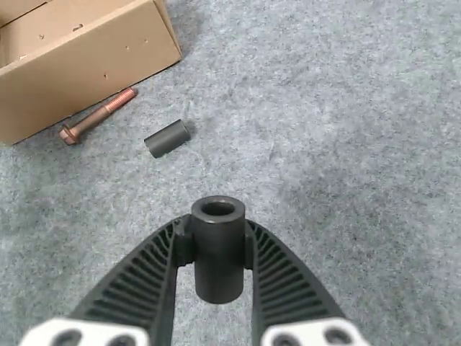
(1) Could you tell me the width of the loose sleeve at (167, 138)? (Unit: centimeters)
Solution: 1.9 cm.
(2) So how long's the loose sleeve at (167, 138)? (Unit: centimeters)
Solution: 3.4 cm.
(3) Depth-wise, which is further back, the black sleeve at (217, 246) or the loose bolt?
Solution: The loose bolt.
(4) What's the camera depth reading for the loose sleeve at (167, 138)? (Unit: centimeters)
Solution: 25.7 cm.
